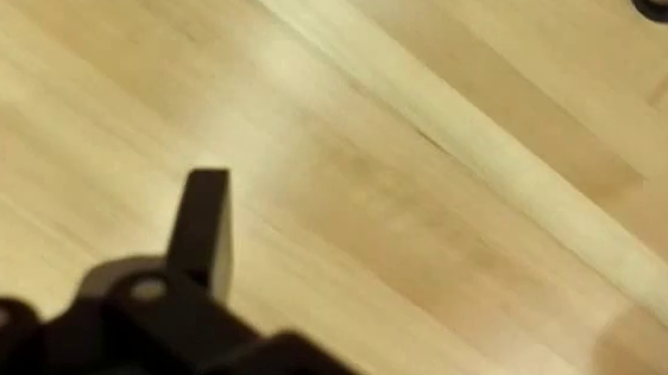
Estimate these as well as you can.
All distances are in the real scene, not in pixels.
The straight-line distance between pixel (44, 220) and pixel (566, 96) is 276 millimetres.
The distance from the camera to pixel (566, 96) is 408 millimetres.
Pixel (44, 220) is at a depth of 465 millimetres.
The image puts pixel (540, 247) at a depth of 453 millimetres.
Going straight from pixel (485, 350) to pixel (540, 247) covers 74 millimetres.
